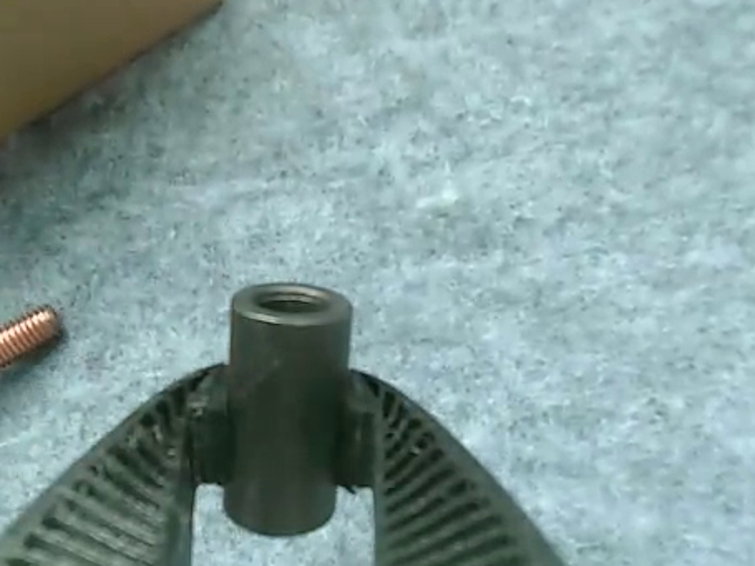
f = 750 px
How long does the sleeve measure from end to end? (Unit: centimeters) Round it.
~4 cm

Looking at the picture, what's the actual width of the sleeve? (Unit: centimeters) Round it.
~2 cm

